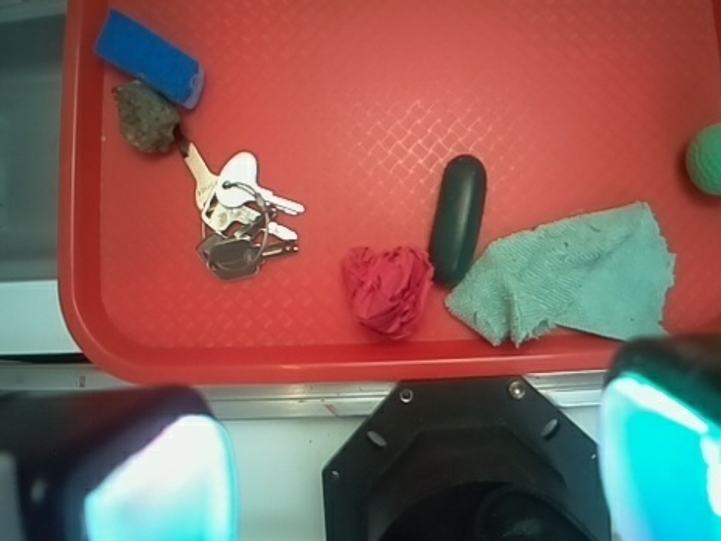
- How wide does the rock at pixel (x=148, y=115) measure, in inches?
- The width of the rock at pixel (x=148, y=115) is 1.3 inches.
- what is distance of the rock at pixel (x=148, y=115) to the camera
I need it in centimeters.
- The rock at pixel (x=148, y=115) has a depth from the camera of 26.9 centimeters.
